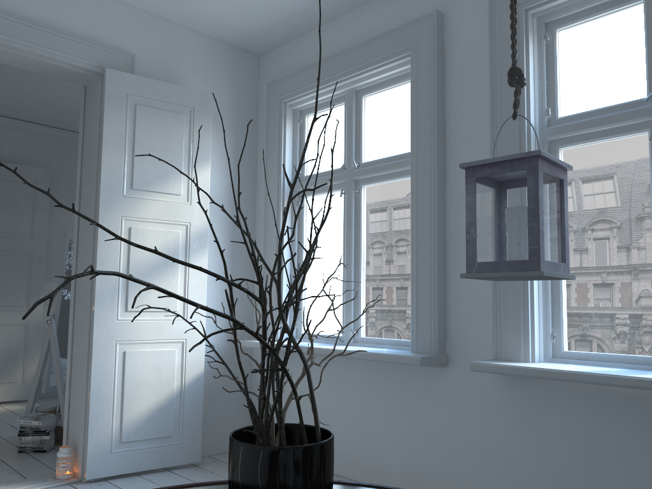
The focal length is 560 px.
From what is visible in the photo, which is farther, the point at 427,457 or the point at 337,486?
the point at 427,457

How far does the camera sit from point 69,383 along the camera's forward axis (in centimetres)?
336

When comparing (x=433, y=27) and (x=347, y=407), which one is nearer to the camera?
(x=433, y=27)

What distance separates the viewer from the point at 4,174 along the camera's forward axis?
557 centimetres

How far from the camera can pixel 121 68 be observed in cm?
338

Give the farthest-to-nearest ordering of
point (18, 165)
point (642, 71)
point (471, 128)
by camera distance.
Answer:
1. point (18, 165)
2. point (471, 128)
3. point (642, 71)

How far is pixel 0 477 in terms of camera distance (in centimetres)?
319

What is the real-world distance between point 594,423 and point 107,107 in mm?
2982

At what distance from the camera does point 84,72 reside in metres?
3.28

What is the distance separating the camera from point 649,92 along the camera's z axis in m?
2.29

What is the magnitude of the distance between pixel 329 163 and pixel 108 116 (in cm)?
136

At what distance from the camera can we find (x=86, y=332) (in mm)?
3221

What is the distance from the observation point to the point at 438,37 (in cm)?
294

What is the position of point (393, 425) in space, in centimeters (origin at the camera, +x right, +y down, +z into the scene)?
(36, 92, 304)

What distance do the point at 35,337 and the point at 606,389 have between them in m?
5.26

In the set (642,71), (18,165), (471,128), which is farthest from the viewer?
(18,165)

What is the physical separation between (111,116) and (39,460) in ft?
7.13

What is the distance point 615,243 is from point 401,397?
1313 millimetres

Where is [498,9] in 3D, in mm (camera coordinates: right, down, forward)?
(818, -1164, 2681)

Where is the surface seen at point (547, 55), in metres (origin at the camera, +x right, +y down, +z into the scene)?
(1.03, -0.92, 2.61)

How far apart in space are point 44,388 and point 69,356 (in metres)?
0.72

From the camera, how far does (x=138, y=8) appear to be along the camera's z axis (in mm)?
3511

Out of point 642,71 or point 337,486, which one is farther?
point 642,71
